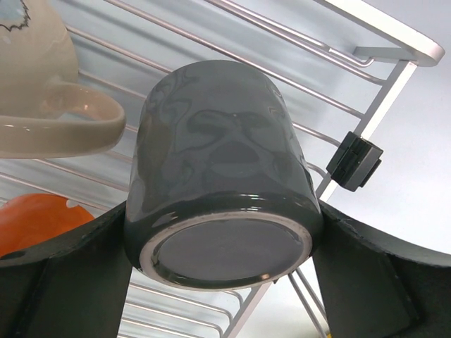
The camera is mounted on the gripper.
(1) Does reaching the cup with the camera take a longer move than reaching the dark grey mug?
Solution: Yes
(2) If the picture were gradually cropped from its right side, which of the dark grey mug or the cup would survive longer?
Solution: The cup
(3) If tape were laid horizontally from the left edge of the picture, which would it reach only using more tape, the cup or the dark grey mug?
Solution: The dark grey mug
(4) After rotating the image 180 degrees, would the cup be shown higher than the dark grey mug?
Solution: No
